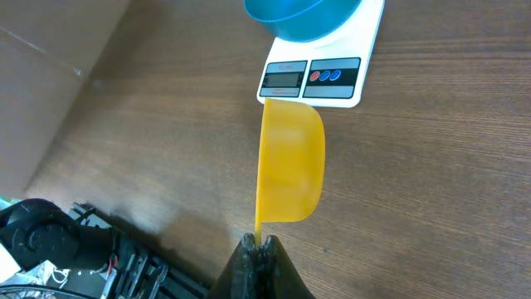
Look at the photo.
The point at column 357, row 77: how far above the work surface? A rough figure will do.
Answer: It's 0.02 m up.
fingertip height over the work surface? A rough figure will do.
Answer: I'd estimate 0.21 m.
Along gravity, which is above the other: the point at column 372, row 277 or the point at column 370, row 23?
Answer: The point at column 370, row 23 is higher.
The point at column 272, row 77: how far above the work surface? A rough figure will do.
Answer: Its height is 0.02 m.
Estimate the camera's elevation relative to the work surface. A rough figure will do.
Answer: The camera is at 0.30 m.
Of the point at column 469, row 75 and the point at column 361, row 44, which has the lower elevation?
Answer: The point at column 469, row 75 is lower.
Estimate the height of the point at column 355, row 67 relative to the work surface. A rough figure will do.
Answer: Its height is 0.02 m.
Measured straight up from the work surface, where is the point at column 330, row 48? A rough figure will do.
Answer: It's 0.02 m up.
